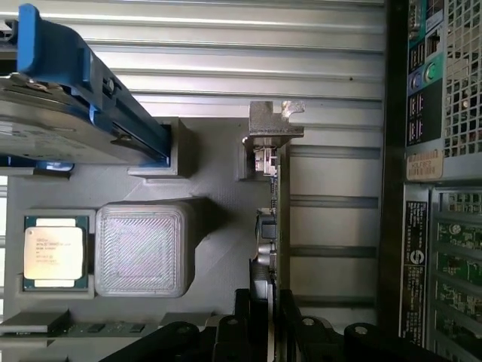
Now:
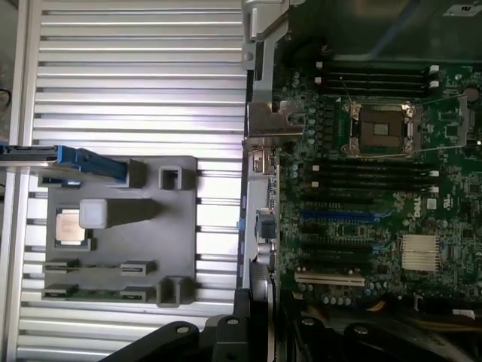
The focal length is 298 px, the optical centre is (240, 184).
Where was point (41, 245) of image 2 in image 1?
out of view
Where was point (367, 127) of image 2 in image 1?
out of view
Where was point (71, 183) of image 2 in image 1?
[54, 168]
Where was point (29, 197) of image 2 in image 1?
out of view
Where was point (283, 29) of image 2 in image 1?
out of view
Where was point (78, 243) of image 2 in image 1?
[70, 285]
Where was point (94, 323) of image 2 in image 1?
out of view
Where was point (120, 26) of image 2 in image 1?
out of view
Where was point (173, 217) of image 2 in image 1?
[250, 231]
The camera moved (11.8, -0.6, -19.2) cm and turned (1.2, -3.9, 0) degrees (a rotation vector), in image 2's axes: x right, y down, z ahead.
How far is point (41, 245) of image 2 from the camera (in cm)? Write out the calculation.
Match in image 1: out of view, so can't triangulate
Depth ≈ 43.4 cm
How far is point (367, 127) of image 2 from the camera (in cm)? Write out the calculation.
Match in image 1: out of view, so can't triangulate
Depth ≈ 38.9 cm
